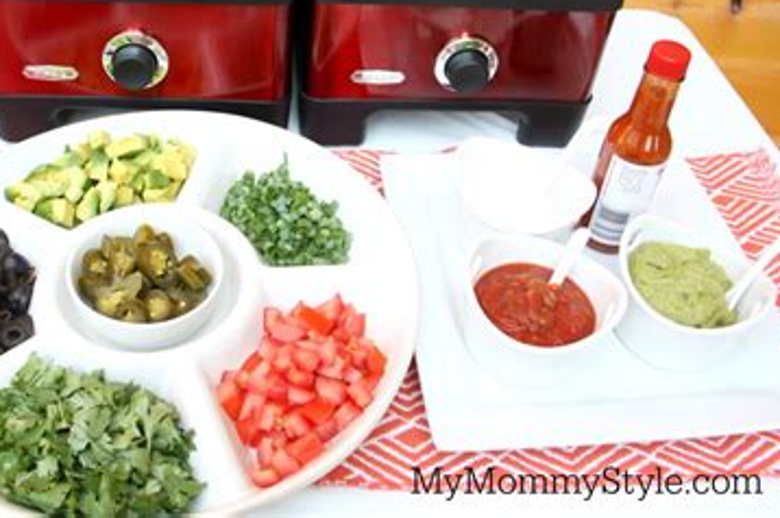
- the white bowl of guacamole at <683, 297> width (real): 0.099 meters.
- true width of the hot sauce bottle at <637, 146>: 0.043 meters.
- width across the white bowl of jalapenos at <144, 277>: 0.097 meters.
- true distance the white bowl of guacamole at <683, 297> to the white bowl of red salsa at <534, 310>: 0.093 meters.
- the white bowl of red salsa at <534, 310>_width: 0.097 meters.
- range to the diced tomato at <301, 386>: 0.811 meters.
